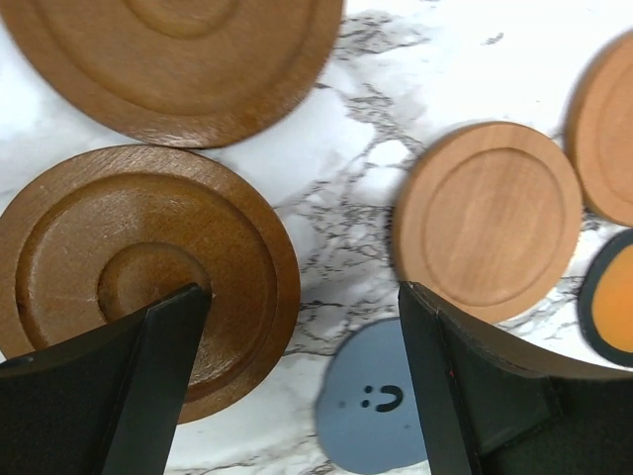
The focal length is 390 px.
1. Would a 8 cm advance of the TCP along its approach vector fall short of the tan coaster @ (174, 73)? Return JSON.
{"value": false}
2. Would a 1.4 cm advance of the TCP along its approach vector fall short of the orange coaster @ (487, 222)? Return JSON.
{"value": true}
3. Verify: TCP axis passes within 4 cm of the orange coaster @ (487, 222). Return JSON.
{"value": false}
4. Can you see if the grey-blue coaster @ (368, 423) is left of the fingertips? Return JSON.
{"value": false}
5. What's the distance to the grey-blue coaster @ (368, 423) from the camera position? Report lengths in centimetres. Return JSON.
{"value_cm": 18.5}
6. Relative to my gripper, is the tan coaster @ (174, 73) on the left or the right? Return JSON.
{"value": "left"}
